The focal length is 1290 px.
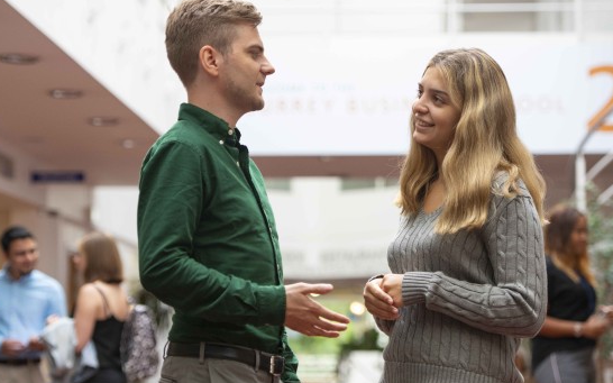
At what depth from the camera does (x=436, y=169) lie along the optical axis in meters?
3.40

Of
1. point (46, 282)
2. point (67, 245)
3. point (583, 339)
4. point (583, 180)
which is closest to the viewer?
point (583, 339)

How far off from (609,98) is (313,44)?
3.29 meters

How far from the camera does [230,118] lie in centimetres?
310

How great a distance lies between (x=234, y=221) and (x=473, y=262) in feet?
1.97

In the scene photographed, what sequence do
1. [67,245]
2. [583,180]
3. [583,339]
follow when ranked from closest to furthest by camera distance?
[583,339], [583,180], [67,245]

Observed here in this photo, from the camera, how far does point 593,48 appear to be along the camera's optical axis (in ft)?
46.7

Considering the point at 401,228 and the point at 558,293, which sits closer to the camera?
the point at 401,228

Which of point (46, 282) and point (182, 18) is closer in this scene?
point (182, 18)

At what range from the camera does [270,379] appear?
3009mm

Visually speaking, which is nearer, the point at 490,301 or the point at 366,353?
the point at 490,301

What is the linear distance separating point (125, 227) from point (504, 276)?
18306 mm

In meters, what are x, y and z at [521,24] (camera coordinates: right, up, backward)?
(3.44, 2.68, -20.66)

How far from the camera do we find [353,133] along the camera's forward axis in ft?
46.8

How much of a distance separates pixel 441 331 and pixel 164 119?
10840 millimetres

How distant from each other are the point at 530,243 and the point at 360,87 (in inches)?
446

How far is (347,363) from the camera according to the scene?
58.9 ft

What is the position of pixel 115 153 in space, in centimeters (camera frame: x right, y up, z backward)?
(-223, 44, -1506)

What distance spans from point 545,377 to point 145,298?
11665 mm

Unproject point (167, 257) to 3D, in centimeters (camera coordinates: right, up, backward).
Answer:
(-30, -14, -280)

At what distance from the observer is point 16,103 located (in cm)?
1172

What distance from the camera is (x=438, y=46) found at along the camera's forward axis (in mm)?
14503

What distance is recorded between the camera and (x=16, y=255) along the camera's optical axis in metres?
8.84
